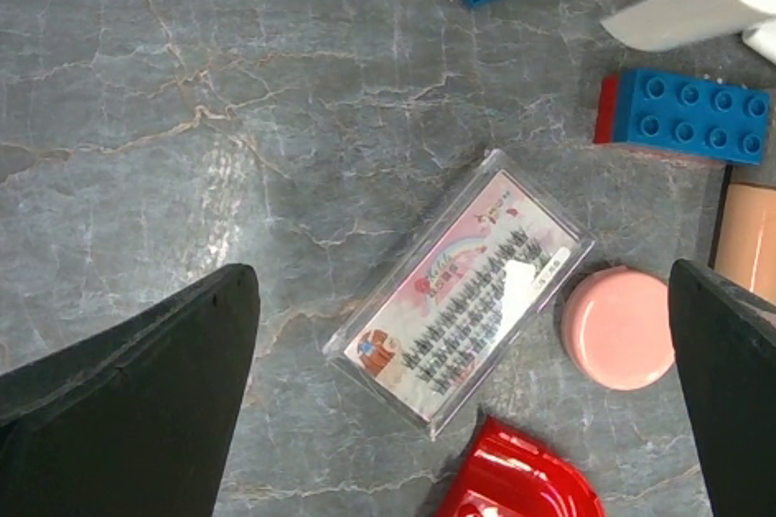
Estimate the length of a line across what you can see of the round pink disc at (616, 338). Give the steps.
Actual size ~ 5.5 cm
Opposite edges: (610, 269), (622, 389)
Apparent size = sqrt((622 - 610)**2 + (389 - 269)**2) = 121 px
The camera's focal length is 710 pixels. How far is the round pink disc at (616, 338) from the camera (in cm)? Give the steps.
Depth = focal length * actual size / apparent size = 710 * 5.5 / 121 = 32.3 cm
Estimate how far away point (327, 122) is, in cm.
30.9
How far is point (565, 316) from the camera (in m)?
0.33
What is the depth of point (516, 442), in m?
0.32
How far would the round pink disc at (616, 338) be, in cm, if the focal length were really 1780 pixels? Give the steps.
Depth = focal length * actual size / apparent size = 1780 * 5.5 / 121 = 80.9 cm
